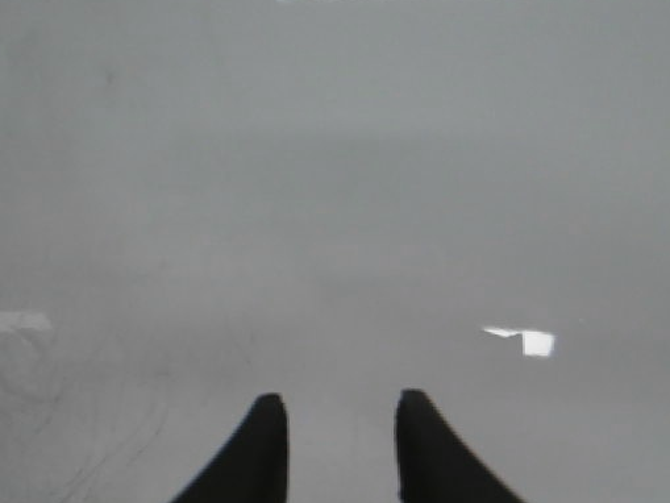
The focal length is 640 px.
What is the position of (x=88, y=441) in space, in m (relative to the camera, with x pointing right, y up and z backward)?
(-0.104, -0.081, -0.275)

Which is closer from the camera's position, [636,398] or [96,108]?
[636,398]

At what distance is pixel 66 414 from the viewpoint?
0.904ft

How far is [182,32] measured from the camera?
27.2 cm

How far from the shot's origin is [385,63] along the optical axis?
0.865 ft

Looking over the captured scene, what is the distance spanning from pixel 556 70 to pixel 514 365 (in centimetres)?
11.8

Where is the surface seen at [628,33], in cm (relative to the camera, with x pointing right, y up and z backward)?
(11.5, 8.5, -25.5)

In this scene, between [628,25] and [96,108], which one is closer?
[628,25]

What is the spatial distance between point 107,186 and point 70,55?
57 mm

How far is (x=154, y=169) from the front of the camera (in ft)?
0.893

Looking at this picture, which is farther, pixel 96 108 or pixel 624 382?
pixel 96 108

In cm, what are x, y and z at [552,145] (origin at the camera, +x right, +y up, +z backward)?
(8.6, 4.2, -25.7)

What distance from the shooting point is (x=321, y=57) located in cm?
26.6

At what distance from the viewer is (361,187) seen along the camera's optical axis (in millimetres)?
264

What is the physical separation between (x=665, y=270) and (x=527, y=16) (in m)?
0.114

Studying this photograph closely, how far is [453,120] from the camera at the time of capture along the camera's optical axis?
0.855 ft

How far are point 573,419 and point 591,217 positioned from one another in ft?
0.263

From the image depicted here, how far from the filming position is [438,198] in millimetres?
261

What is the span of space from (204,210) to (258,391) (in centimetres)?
7.9

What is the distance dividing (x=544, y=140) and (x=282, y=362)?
0.139m

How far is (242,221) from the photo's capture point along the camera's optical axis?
268mm
